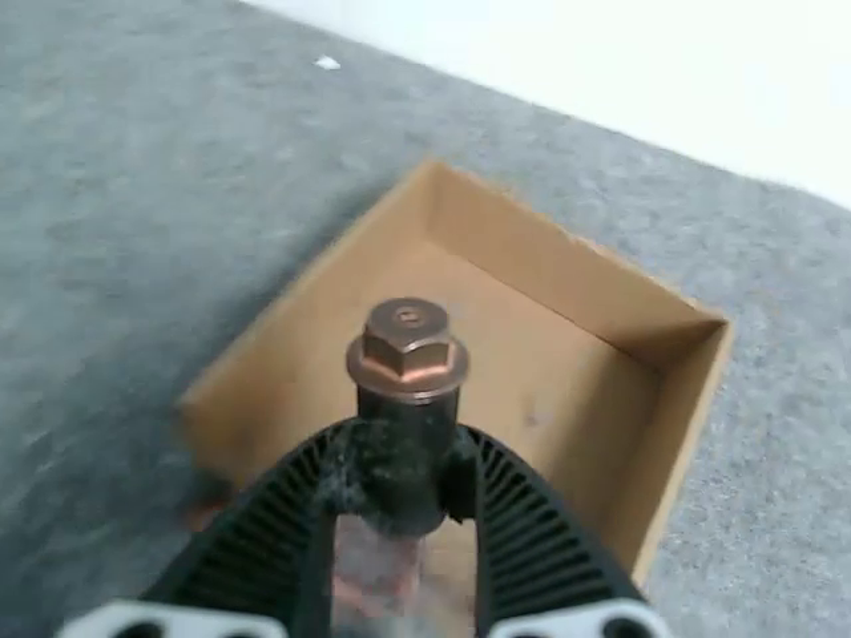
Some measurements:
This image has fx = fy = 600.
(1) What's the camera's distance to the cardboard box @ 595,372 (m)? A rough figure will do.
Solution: Somewhere near 0.28 m.
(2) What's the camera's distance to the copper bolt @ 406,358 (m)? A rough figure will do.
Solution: Somewhere near 0.10 m.
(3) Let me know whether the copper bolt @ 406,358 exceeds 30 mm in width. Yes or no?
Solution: no
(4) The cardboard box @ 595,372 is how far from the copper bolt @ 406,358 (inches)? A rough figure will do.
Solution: Around 8 in, point to point.
